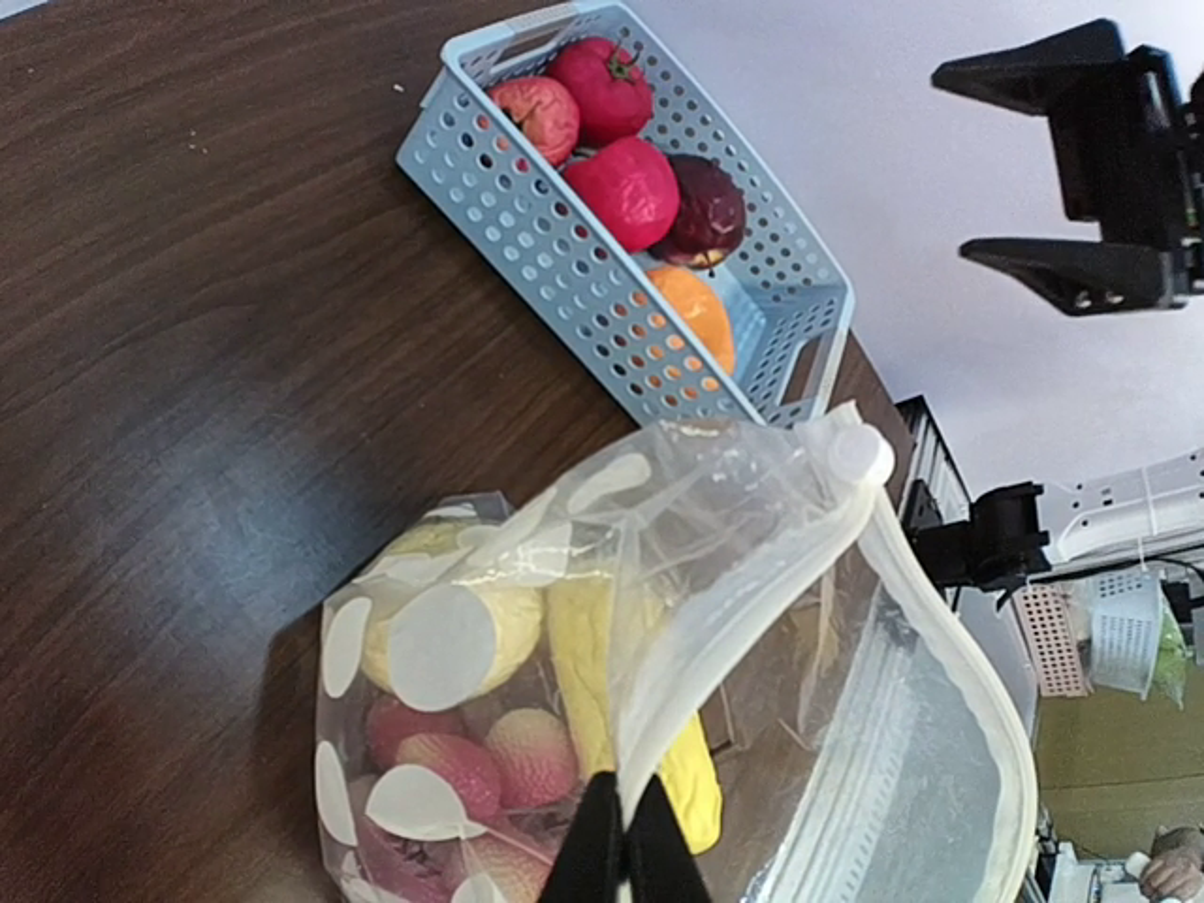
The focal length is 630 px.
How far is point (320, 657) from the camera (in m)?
0.232
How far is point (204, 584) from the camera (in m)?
0.210
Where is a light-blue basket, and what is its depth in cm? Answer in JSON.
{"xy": [783, 290], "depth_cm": 48.5}
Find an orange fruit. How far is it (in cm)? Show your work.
Position in the image: (687, 286)
Edge pixels: (667, 268), (734, 349)
Apparent span = √((734 - 667)² + (349 - 268)²) = 105 px
Physical span ≈ 6.3 cm
Depth = focal length × physical span / apparent span = 630 × 6.3 / 105 = 37.8 cm
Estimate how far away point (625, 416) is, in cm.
38.1
